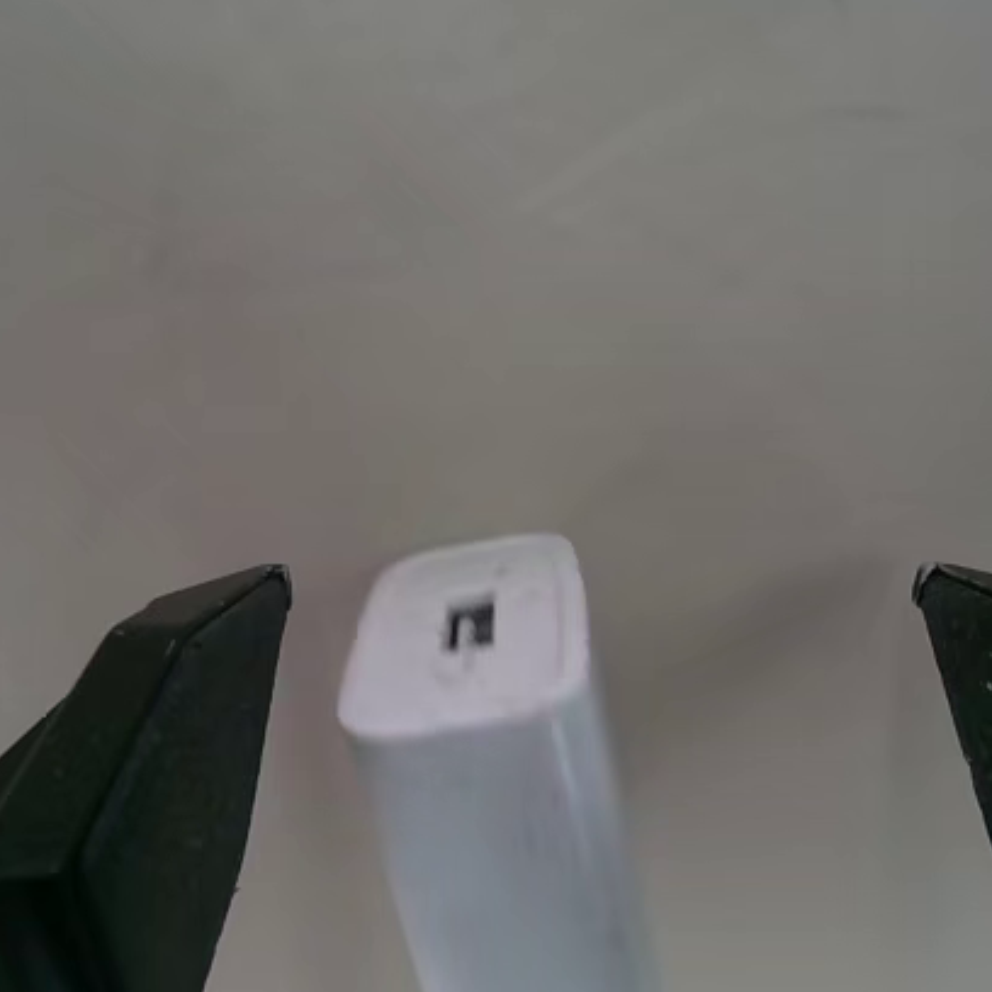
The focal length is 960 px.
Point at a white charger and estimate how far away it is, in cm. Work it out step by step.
Pixel: (472, 716)
Edges: (384, 848), (618, 805)
Size in the image = √((618 − 384)² + (848 − 805)²) = 238 px
True size ≈ 2.2 cm
Depth = focal length × true size ÷ size in the image = 960 × 2.2 ÷ 238 = 8.9 cm
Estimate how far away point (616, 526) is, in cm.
11.0
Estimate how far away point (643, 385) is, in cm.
10.5
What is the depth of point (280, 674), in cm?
12.0
